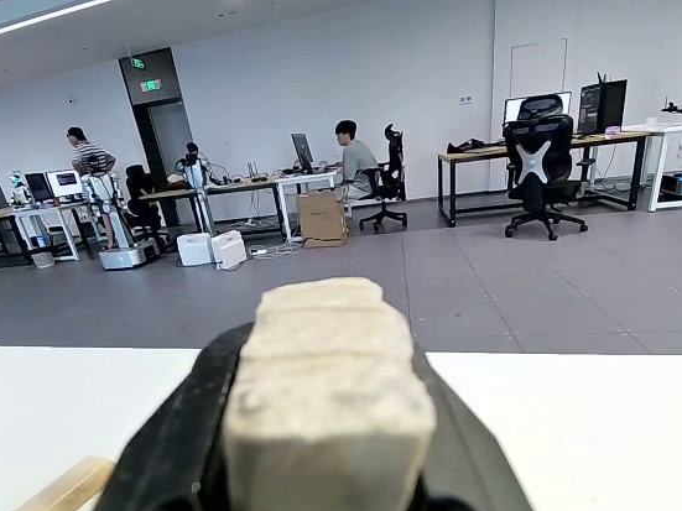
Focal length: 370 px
nearer the camera? the spot at pixel 589,438 or the spot at pixel 553,360
=> The spot at pixel 589,438.
The spot at pixel 327,323 — depth? [centimeters]
=> 7.3 cm.
Would you say the spot at pixel 241,349 or the spot at pixel 63,476 is farther from the camera?
=> The spot at pixel 63,476.
Tell me the distance from the viewpoint to the spot at pixel 92,460. [centimeters]
=> 33.1 cm.
How far is the spot at pixel 124,452 from where the picture was taken? [centimeters]
=> 5.8 cm.
I'd like to know the distance between the spot at pixel 63,476 and the spot at pixel 92,460. [centimeters]
=> 2.5 cm.
how far the spot at pixel 124,452 from the spot at pixel 327,323
[centimeters]
=> 4.1 cm.
